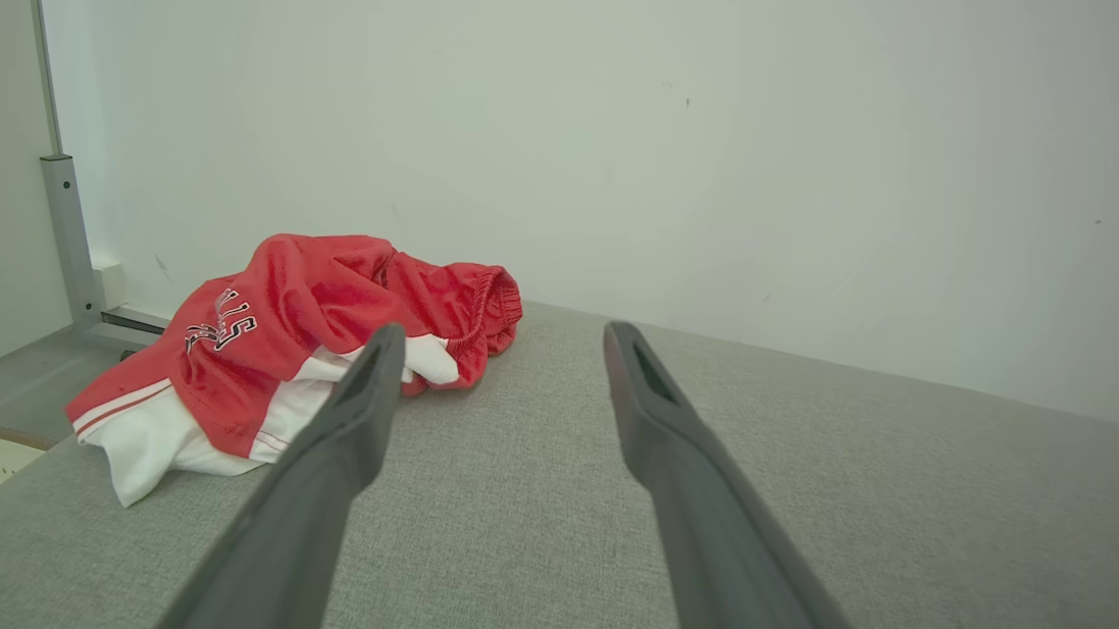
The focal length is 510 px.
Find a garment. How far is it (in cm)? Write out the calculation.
Position in the image: (293, 333)
Endpoints: (73, 425), (492, 266)
Size in pixels = sqrt((492 - 73)**2 + (425 - 266)**2) = 448 px
Real size ~ 27.9 cm
Distance from the camera = focal length * real size / size in pixels = 510 * 27.9 / 448 = 31.8 cm
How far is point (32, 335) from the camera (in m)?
0.82
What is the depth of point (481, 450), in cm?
29.9
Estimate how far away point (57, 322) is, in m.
0.86
